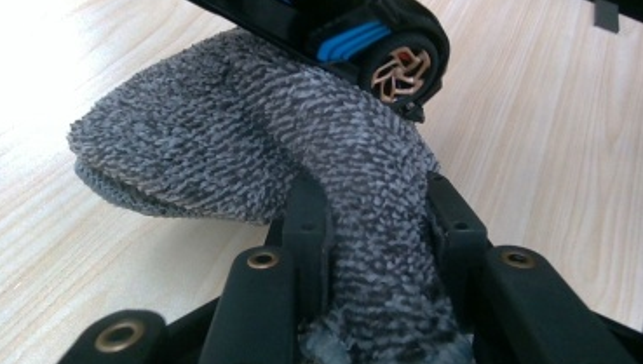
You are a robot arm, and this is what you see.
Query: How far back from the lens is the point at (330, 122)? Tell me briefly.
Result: Close to 8.2 cm.
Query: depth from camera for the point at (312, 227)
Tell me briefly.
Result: The depth is 7.2 cm.
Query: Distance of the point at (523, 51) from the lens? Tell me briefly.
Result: 28.0 cm.
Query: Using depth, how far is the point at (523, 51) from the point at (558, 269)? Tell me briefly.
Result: ~17.4 cm
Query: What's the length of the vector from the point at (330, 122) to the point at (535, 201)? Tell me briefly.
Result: Straight line: 17.5 cm.
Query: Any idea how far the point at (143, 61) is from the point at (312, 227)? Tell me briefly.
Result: Estimated: 20.1 cm.
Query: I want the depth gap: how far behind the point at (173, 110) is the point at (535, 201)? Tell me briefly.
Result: About 11.5 cm.
